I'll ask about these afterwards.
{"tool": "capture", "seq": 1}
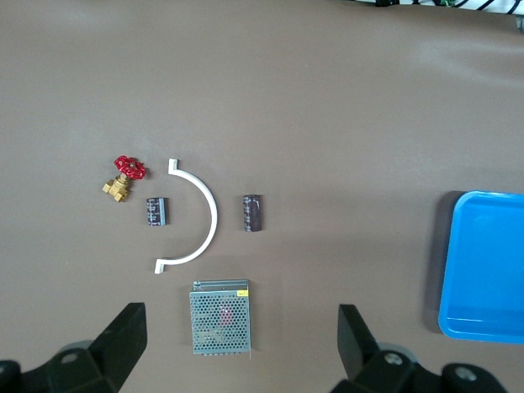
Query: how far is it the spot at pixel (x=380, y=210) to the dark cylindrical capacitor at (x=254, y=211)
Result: Roughly 22.7 cm
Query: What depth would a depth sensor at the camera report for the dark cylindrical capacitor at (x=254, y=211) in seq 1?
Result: Roughly 54.7 cm
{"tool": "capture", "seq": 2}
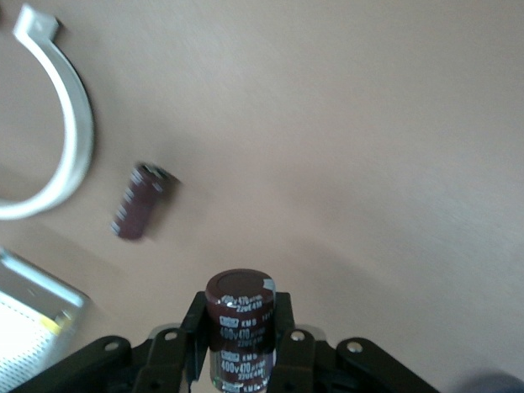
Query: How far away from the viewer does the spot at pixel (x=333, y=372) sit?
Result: Roughly 10.5 cm
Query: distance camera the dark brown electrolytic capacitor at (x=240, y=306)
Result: Roughly 12.5 cm
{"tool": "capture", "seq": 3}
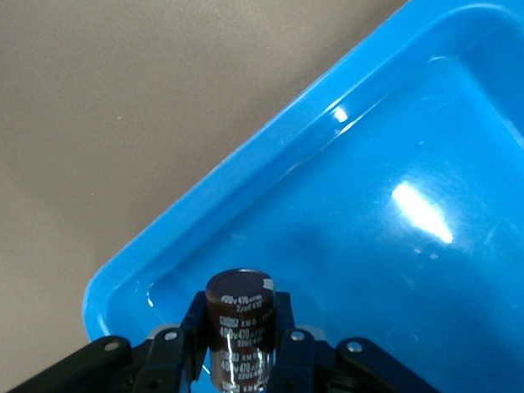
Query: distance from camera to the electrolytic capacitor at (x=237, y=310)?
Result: Roughly 12.3 cm
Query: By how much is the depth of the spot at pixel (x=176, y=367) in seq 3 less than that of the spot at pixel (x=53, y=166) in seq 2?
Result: 19.9 cm
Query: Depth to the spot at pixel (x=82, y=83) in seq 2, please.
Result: Roughly 27.1 cm
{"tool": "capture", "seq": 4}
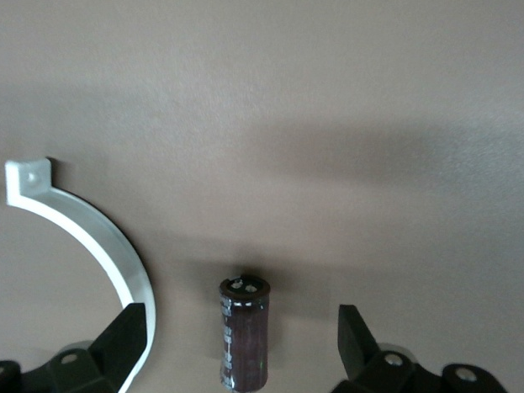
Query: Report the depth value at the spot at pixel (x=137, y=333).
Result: Roughly 14.0 cm
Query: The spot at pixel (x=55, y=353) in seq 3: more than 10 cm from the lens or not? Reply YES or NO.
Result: YES
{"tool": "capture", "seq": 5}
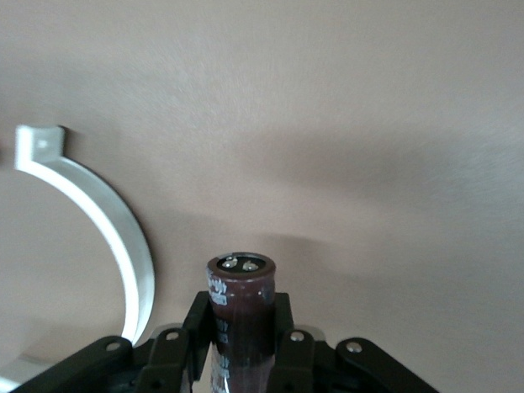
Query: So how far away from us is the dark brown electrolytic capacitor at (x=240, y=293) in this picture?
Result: Roughly 12.8 cm
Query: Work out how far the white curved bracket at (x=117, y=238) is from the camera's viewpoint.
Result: Roughly 18.4 cm
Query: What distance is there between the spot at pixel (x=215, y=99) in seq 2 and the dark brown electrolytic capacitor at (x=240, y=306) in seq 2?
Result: Roughly 18.5 cm
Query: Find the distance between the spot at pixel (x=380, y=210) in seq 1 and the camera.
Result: Roughly 58.0 cm
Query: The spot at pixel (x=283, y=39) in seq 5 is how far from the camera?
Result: Roughly 17.6 cm
